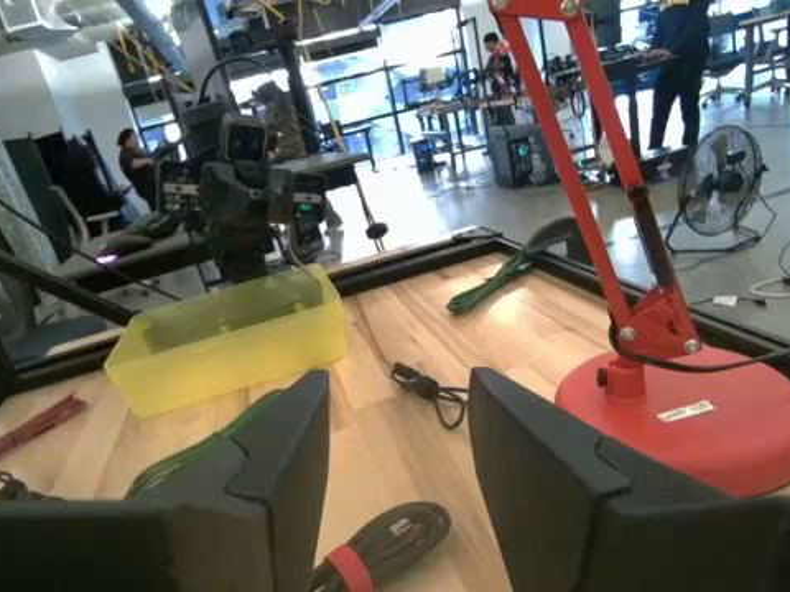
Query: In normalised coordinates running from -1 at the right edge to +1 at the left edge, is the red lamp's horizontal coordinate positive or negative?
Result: negative
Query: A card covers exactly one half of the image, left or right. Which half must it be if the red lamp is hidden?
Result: right
